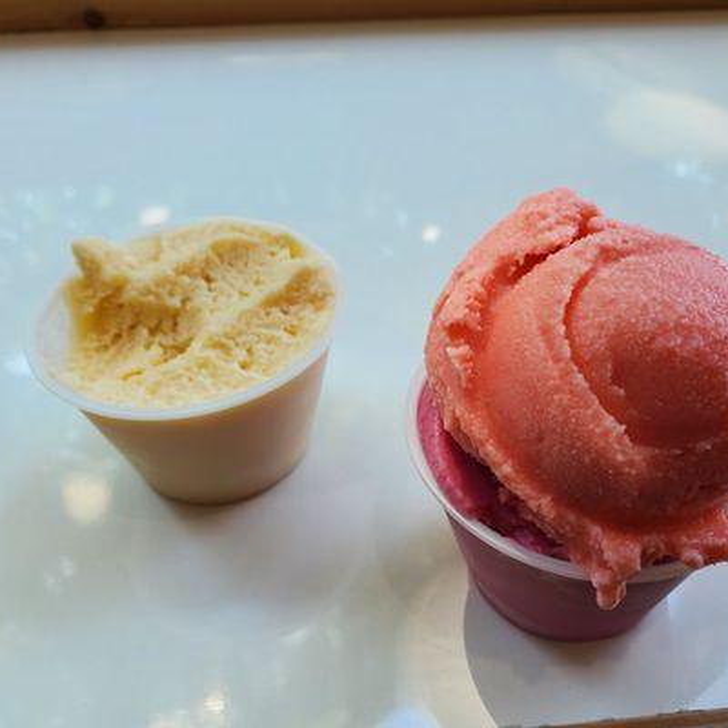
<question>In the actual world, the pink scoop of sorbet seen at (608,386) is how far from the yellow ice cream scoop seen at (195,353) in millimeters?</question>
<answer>Roughly 92 millimeters.</answer>
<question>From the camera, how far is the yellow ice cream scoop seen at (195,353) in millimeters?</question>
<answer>Estimated at 271 millimeters.</answer>
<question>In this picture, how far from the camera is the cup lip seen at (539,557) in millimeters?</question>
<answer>234 millimeters, roughly.</answer>
